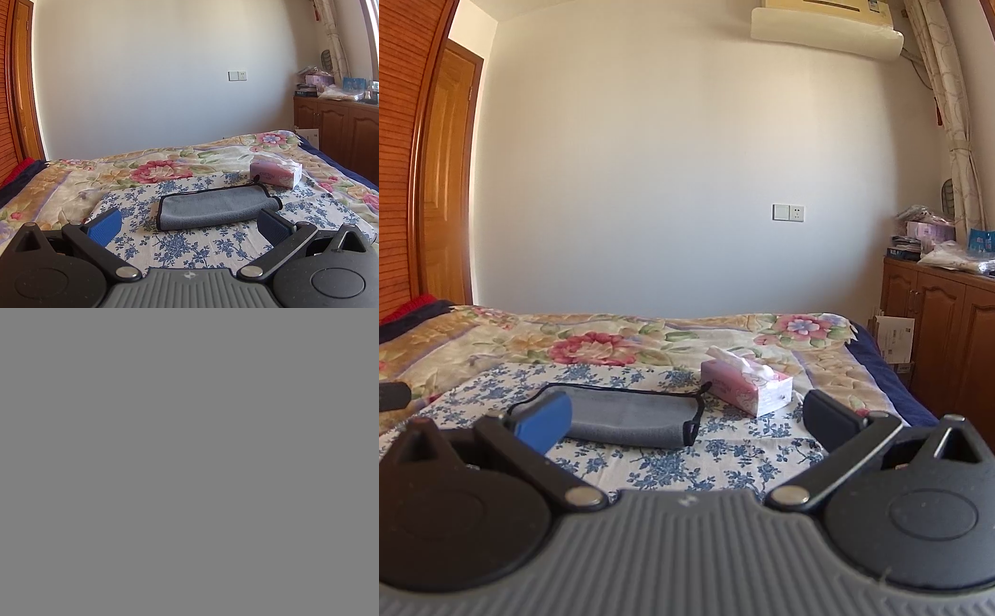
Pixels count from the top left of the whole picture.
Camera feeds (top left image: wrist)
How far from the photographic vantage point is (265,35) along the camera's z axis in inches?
68.48

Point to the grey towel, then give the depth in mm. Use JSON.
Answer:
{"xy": [214, 208], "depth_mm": 523}

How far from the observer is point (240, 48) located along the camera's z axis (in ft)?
5.79

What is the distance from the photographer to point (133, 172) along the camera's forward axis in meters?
0.92

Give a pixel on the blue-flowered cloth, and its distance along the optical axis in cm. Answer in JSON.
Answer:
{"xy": [188, 245], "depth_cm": 40.5}

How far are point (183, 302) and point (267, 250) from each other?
14.88 inches

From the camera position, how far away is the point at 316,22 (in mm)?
1673

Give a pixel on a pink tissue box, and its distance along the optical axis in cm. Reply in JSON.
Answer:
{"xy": [275, 175], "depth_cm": 61.8}

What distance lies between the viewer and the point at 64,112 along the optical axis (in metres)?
1.75

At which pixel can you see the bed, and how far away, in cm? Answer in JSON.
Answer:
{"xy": [55, 191], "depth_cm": 70.4}

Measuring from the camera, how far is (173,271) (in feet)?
0.20

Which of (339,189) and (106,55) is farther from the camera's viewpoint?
(106,55)

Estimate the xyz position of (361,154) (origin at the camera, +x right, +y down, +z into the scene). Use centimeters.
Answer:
(119.4, -0.9, 111.0)

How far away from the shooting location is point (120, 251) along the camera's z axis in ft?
1.29

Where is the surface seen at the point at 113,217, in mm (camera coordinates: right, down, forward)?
(-49, 41, 125)

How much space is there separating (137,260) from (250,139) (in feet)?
3.16

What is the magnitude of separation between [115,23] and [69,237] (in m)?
2.04

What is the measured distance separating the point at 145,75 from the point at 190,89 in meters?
0.43

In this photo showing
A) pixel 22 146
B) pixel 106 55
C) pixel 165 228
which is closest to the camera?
pixel 165 228

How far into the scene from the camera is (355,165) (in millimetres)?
1173

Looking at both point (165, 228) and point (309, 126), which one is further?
point (309, 126)
